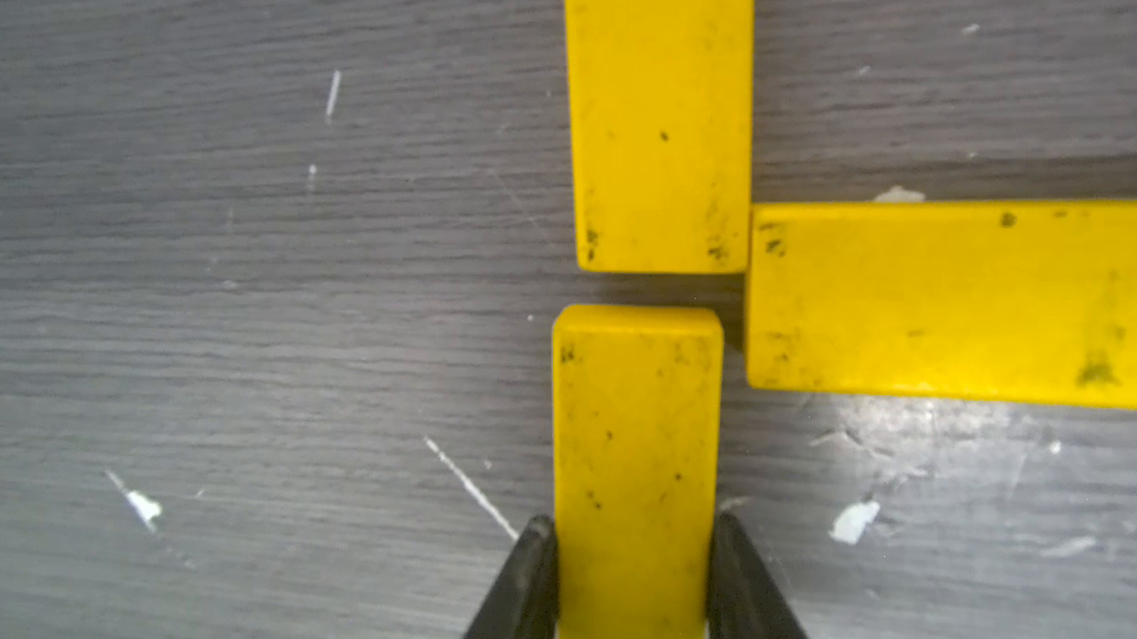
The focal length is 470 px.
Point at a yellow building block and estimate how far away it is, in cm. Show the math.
Pixel: (1119, 304)
Edges: (1015, 202), (1015, 400)
Size in pixels = 400 - 202 = 198 px
True size ~ 2.9 cm
Distance = focal length * true size / size in pixels = 470 * 2.9 / 198 = 6.9 cm
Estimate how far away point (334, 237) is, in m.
0.104
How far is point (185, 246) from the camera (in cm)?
11.2
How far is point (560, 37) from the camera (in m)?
0.088
